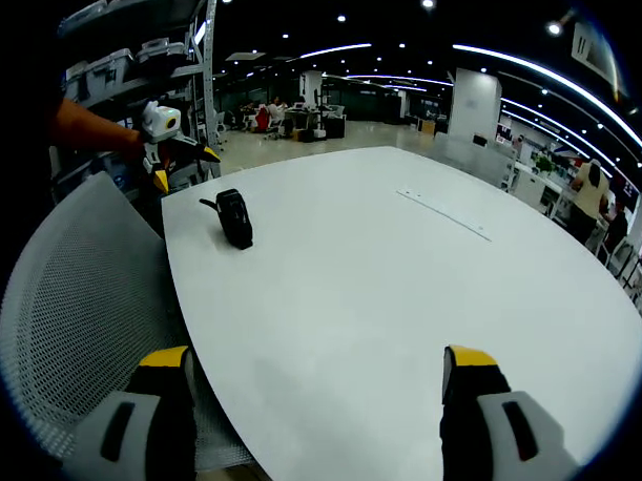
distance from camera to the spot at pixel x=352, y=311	0.27 metres
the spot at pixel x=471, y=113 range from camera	4.06 metres
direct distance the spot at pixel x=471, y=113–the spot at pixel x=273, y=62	5.67 metres
